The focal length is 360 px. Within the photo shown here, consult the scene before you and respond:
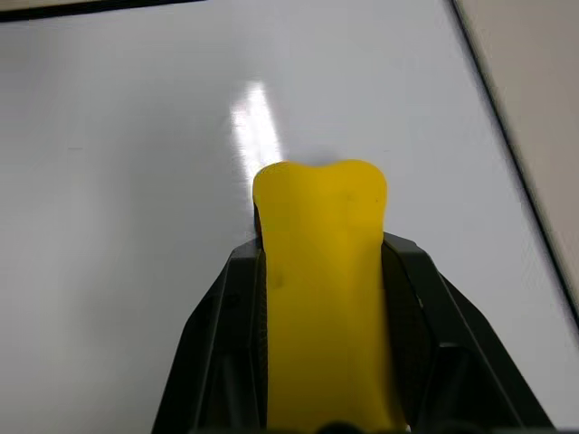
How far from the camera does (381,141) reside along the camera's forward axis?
0.393 ft

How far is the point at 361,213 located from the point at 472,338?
38 mm

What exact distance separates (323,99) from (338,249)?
58 millimetres

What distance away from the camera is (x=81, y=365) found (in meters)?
0.091

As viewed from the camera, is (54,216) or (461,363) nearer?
(461,363)

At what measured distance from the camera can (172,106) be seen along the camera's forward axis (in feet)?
0.367

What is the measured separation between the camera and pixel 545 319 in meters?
0.110

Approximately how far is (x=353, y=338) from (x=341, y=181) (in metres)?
0.039

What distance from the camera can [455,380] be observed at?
0.063 metres

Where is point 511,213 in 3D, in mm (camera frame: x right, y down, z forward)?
(74, -1, 116)

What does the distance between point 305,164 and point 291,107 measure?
2.0 centimetres

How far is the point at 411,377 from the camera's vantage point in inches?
2.72

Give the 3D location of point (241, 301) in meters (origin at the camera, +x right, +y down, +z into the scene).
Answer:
(-0.009, 0.017, 0.070)

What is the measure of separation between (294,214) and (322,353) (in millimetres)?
33

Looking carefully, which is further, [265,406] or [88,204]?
[88,204]

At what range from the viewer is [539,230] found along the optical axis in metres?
0.116

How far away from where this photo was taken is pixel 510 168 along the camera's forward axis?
0.394ft

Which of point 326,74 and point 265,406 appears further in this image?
point 326,74

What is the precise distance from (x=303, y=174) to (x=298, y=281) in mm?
28

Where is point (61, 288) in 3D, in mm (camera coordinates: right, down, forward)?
(-61, 20, 96)

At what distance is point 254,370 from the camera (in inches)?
2.45
